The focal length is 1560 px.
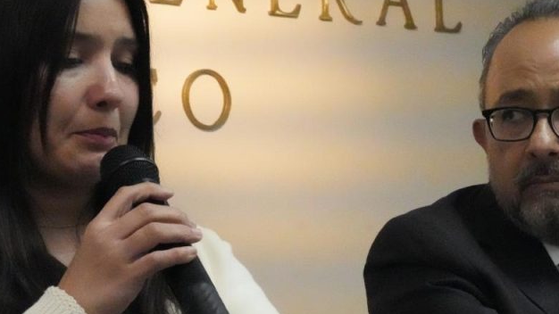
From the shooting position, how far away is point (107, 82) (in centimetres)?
188

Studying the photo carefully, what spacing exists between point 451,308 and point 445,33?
3705 mm

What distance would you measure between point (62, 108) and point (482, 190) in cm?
91

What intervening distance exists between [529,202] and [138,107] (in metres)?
0.74

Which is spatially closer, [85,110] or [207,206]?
[85,110]

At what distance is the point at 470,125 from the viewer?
19.4 feet

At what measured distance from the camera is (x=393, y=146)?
5.68 metres

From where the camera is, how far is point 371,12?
18.6 feet

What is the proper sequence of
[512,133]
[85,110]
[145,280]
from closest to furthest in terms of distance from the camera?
[145,280], [85,110], [512,133]

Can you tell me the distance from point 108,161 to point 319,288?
360 centimetres

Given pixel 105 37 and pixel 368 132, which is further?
pixel 368 132

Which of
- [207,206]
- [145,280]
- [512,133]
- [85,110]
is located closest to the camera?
[145,280]

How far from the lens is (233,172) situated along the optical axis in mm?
5231

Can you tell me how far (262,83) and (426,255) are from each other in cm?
303

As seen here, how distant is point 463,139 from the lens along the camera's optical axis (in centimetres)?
587

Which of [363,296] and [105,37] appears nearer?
[105,37]

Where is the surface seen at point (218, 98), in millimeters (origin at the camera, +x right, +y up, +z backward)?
(-204, 195, -5235)

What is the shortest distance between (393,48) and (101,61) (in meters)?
3.89

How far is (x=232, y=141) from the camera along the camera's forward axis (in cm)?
524

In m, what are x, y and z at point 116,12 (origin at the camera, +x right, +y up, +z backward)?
(-0.20, 0.18, -1.94)

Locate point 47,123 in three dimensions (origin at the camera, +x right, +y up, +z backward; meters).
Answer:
(-0.27, 0.04, -1.86)

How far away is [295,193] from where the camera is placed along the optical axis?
536cm

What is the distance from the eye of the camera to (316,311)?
532 cm
